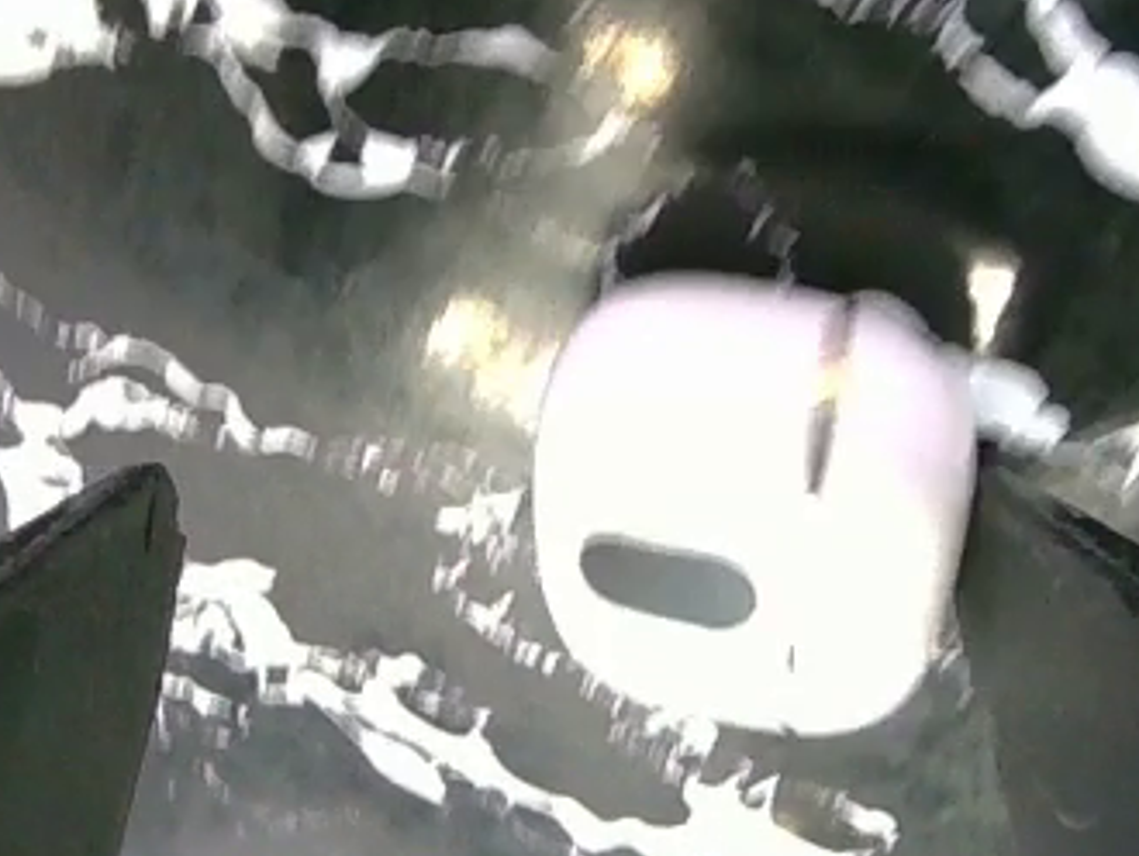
Does the earbud measure less than 2.7 cm from side to side? (yes/no) Answer: No.
At what distance from the camera does the earbud appear? [centimetres] Answer: 12.8
